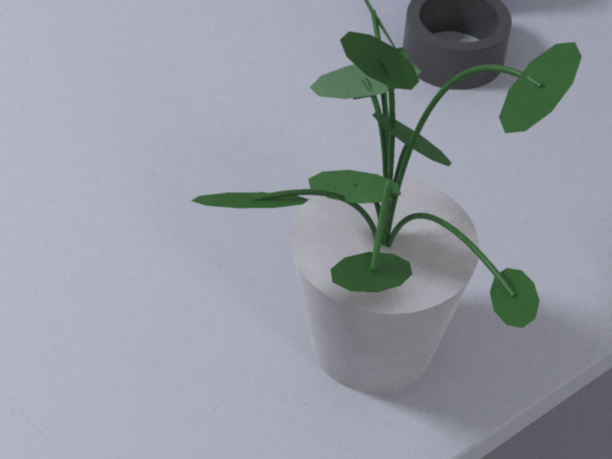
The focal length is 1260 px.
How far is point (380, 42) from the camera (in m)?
0.786
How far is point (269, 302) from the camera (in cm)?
101.2
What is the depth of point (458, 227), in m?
0.909
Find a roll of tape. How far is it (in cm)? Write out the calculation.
Position in the image: (454, 55)
Edge pixels: (403, 43), (507, 43)
Apparent span = 507 - 403 = 104 px
True span ≈ 9.8 cm
Depth = focal length * true span / apparent span = 1260 * 9.8 / 104 = 118.7 cm
